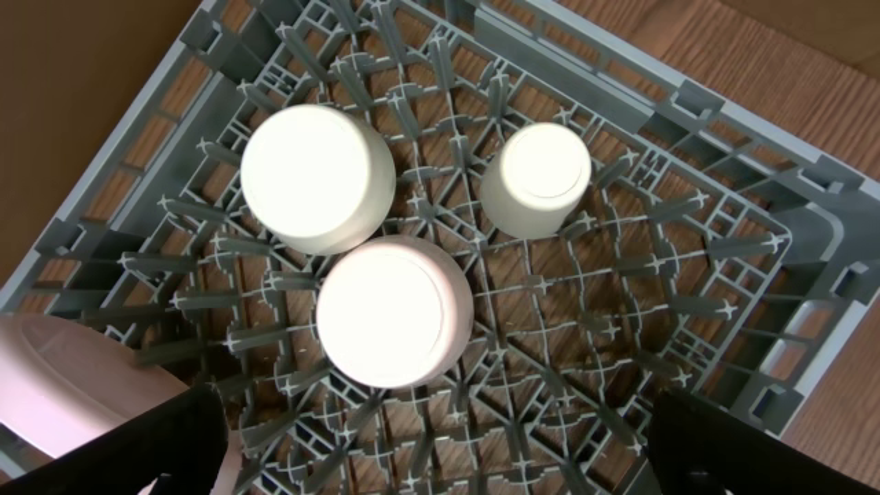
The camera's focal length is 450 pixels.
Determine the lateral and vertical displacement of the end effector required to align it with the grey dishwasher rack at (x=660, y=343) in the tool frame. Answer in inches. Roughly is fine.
Move 7 in right and 6 in down.
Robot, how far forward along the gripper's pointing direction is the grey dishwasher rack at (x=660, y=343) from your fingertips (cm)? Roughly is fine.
Around 23 cm forward.
